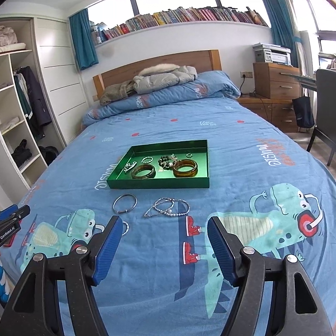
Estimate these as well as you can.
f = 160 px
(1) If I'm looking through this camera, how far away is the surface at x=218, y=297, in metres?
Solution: 0.19 m
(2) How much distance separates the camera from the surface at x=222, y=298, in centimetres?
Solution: 19 cm
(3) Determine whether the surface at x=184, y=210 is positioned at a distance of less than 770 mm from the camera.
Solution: yep
